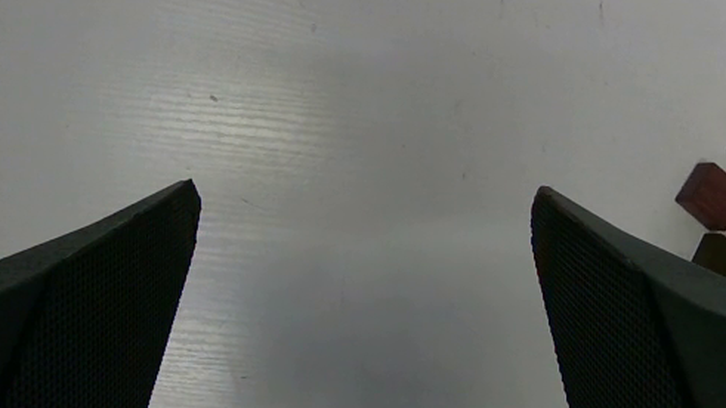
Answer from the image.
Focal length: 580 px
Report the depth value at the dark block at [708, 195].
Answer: Close to 33.1 centimetres.
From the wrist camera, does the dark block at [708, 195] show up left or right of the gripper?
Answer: Right, I think.
